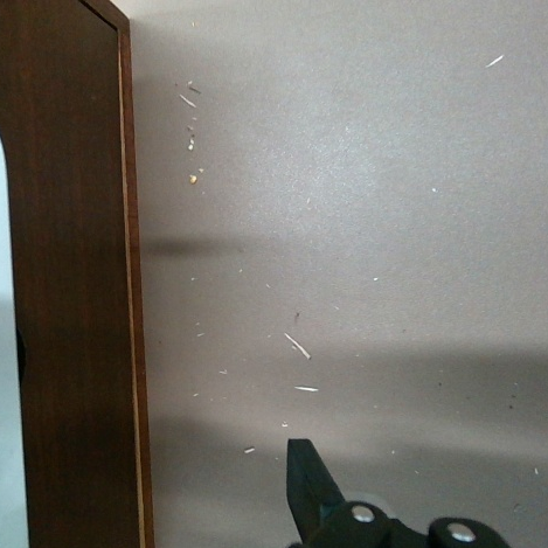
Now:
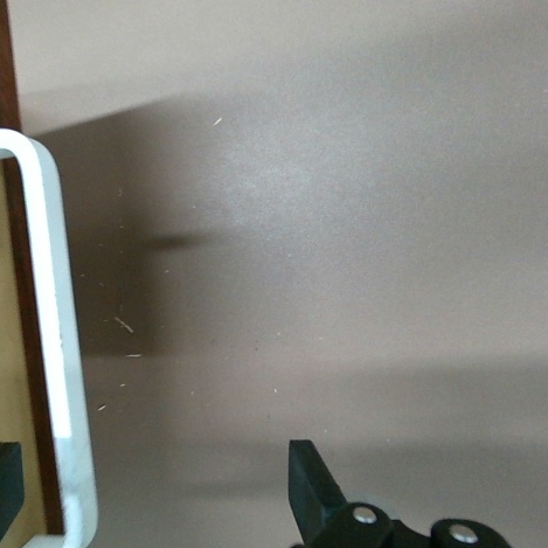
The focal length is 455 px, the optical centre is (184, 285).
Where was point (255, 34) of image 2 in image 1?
out of view
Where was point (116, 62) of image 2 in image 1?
out of view
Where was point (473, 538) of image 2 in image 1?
on the gripper
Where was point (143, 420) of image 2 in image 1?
hidden
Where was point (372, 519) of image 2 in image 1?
on the gripper
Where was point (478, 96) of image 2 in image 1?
out of view
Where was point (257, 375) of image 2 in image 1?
[509, 445]
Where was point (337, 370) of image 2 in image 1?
out of view
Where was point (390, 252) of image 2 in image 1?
out of view
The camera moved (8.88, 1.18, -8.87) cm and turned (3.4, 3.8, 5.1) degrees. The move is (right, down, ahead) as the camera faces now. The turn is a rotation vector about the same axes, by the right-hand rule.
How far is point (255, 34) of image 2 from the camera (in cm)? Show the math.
Same point in image 1: out of view, so can't triangulate
Depth: about 27.6 cm
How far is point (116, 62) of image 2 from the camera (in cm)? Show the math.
Same point in image 1: out of view, so can't triangulate
Depth: about 30.9 cm
